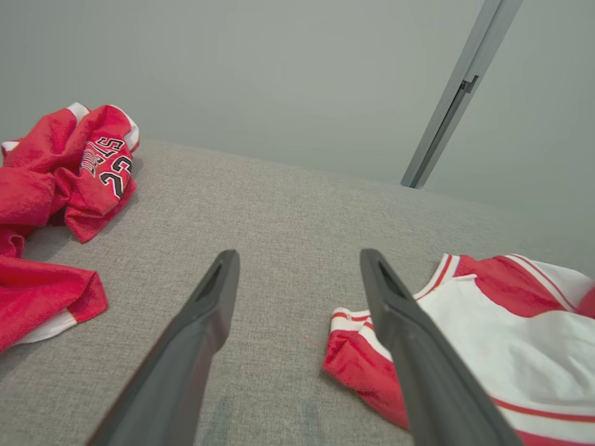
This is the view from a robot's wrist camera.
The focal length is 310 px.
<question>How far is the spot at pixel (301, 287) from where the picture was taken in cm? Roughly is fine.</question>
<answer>23 centimetres</answer>
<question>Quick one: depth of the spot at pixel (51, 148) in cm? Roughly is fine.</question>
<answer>22 centimetres</answer>
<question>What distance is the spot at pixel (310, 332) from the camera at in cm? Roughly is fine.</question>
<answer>20 centimetres</answer>
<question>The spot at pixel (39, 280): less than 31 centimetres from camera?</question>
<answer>Yes</answer>
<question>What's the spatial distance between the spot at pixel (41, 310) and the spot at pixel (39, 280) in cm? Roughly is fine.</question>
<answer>2 centimetres</answer>
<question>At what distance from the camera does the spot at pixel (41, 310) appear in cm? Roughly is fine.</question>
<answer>17 centimetres</answer>
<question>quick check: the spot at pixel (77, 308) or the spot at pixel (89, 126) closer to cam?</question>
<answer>The spot at pixel (77, 308)</answer>
